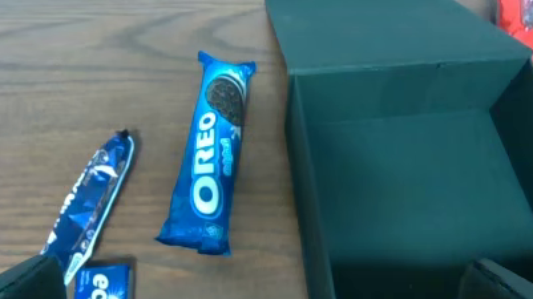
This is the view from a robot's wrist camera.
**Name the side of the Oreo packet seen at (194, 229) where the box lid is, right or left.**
Right

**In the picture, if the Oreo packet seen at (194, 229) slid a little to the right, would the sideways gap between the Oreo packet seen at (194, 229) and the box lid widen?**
No

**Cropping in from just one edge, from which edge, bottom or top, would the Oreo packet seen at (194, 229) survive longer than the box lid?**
Top

